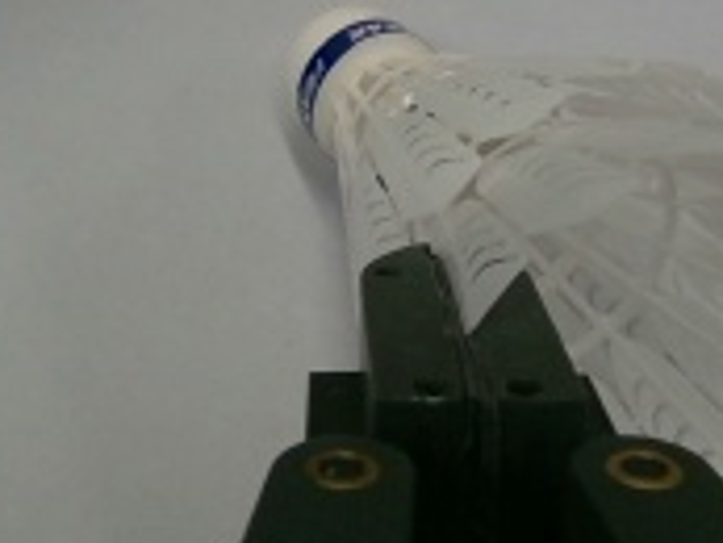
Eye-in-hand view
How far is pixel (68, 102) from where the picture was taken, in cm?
approximately 18.9cm

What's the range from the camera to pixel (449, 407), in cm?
approximately 7.9cm

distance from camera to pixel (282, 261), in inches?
approximately 6.5in

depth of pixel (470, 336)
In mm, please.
approximately 90mm

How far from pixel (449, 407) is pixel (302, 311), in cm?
approximately 8.3cm

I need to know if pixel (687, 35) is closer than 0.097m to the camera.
no

